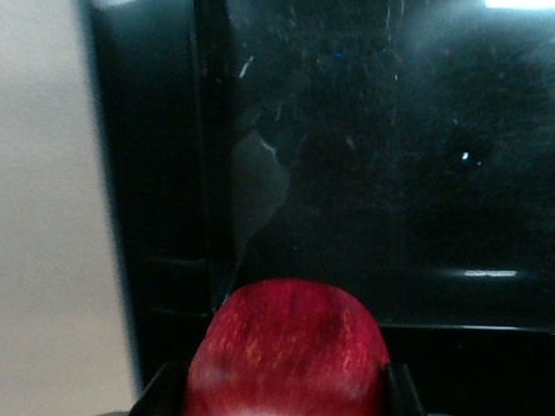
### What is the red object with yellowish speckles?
It looks like a red apple.

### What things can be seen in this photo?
A red apple, a glossy black surface, a pale grey surface and dark gripper fingers

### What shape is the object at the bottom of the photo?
Rounded

### Which sits further from the lens, the apple @ x=286, y=392 or the spot at pixel x=366, y=29?
The spot at pixel x=366, y=29

